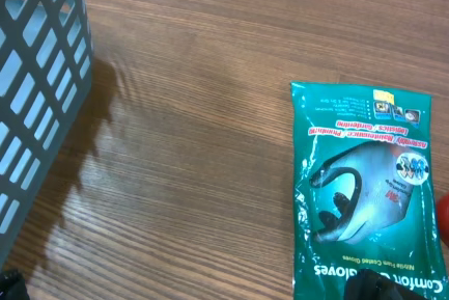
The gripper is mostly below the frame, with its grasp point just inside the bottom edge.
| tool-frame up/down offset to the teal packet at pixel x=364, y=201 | 86 mm down |
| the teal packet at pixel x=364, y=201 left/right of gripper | Right |
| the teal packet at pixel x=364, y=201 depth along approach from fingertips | 185 mm |
